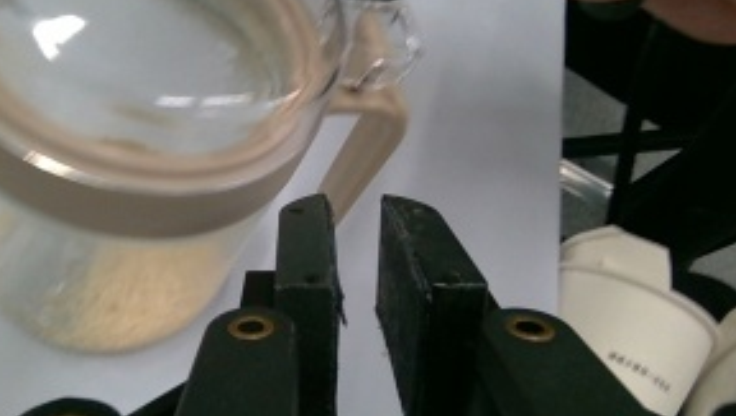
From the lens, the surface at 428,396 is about 8.2 cm away.
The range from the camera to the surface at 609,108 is 150.0 cm.
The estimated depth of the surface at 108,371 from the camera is 15.6 cm.
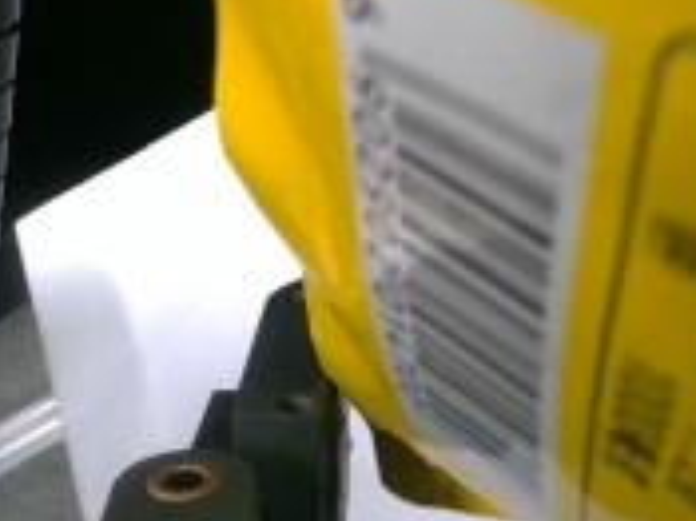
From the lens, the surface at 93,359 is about 30.9 cm away.
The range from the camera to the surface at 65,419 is 29.4 cm.
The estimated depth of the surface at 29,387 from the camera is 123.9 cm.
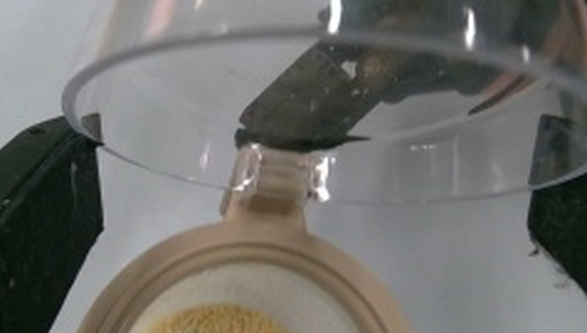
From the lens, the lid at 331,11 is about 5.4 cm away.
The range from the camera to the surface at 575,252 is 9.0 cm.
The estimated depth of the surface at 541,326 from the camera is 24.1 cm.
